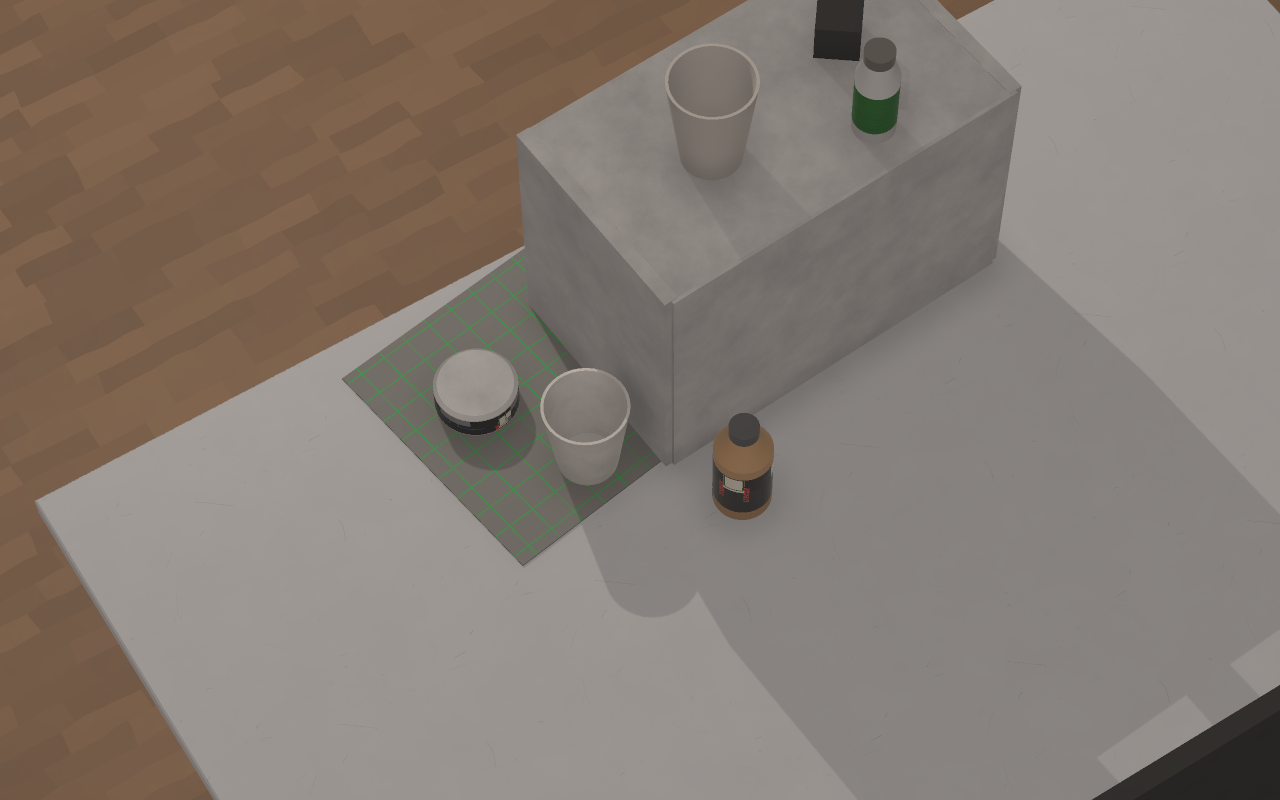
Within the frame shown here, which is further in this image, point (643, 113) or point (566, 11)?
point (566, 11)

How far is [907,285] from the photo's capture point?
10.472 ft

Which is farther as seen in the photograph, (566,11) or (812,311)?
(566,11)

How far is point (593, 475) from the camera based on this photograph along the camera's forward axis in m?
3.127

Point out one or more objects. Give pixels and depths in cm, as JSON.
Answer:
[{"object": "bottle", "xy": [876, 92], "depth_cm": 293.4}, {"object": "cup", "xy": [712, 107], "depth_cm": 298.6}]

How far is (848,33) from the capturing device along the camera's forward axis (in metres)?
3.018

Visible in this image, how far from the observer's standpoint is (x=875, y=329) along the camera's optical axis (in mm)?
3221

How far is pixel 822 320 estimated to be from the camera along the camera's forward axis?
312.9 cm

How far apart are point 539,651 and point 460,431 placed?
0.253m

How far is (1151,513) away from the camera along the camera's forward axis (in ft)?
10.261

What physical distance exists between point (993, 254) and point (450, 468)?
0.598 metres

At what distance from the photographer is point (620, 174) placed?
2.987 metres

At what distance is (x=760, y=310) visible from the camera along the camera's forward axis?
9.940 ft

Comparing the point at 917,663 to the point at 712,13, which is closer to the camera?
the point at 917,663

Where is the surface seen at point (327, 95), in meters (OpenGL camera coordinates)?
(-0.441, 0.430, -4.521)

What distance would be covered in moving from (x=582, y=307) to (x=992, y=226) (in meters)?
0.430

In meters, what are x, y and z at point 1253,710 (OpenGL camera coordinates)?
(0.553, -0.280, -2.885)

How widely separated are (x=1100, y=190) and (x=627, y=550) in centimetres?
64.8
